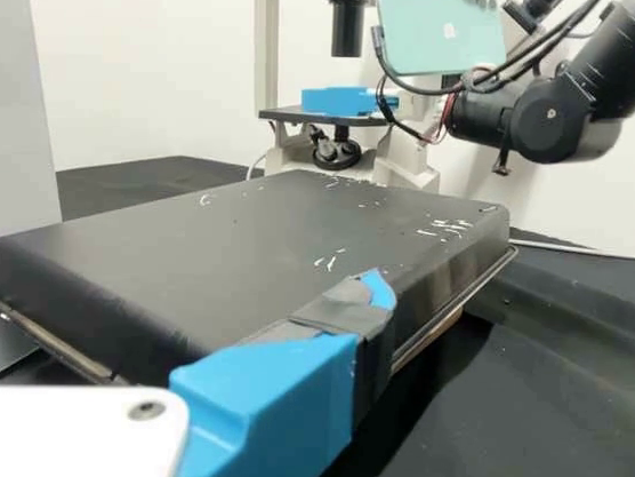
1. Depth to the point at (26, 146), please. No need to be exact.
Looks like 15 in.
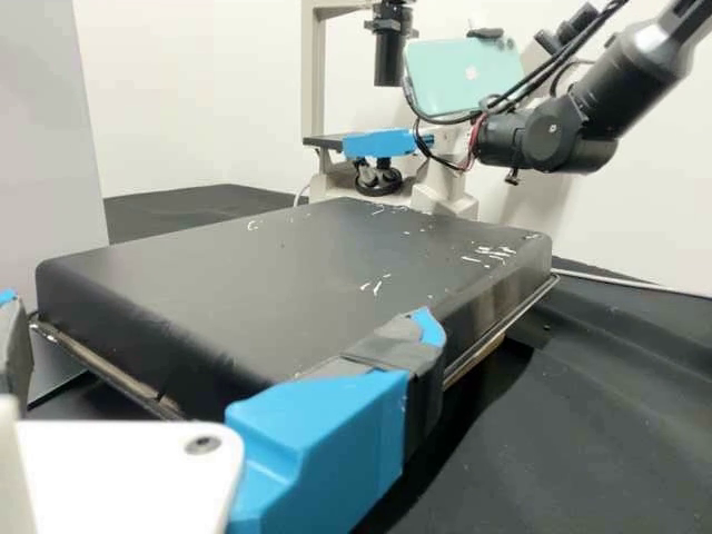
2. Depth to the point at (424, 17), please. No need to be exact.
Looks like 34 in.
